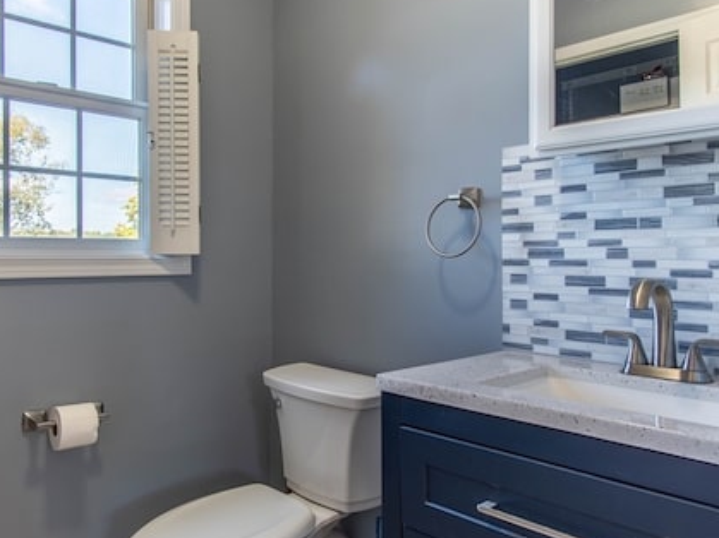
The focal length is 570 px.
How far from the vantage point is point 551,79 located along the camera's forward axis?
4.19 ft

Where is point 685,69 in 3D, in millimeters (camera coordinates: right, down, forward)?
(611, -376, 1136)

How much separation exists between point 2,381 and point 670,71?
1758 millimetres

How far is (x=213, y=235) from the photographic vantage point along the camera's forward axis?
1.98 metres

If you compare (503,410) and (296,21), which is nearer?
(503,410)

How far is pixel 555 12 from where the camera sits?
129 cm

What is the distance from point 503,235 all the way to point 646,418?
704mm

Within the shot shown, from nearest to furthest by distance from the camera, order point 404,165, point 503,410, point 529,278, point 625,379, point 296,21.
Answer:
point 503,410
point 625,379
point 529,278
point 404,165
point 296,21

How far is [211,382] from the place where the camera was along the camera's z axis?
1.97m

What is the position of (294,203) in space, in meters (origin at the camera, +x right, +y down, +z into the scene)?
(-0.24, -0.24, 2.06)

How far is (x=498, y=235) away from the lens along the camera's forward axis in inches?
58.1

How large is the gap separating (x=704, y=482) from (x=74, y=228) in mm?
1687

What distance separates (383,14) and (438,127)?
440 millimetres

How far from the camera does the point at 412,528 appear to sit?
1.06 metres

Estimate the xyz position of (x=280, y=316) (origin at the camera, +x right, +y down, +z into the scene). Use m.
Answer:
(-0.30, 0.18, 2.12)

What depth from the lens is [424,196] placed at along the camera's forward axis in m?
1.64

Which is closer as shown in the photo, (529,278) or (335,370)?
(529,278)

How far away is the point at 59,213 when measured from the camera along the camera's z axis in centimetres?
170

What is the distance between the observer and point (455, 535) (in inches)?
39.1

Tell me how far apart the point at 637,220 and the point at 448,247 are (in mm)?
469

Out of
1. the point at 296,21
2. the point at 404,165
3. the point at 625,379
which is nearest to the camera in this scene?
the point at 625,379

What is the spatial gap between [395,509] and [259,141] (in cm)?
146

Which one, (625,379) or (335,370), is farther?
(335,370)
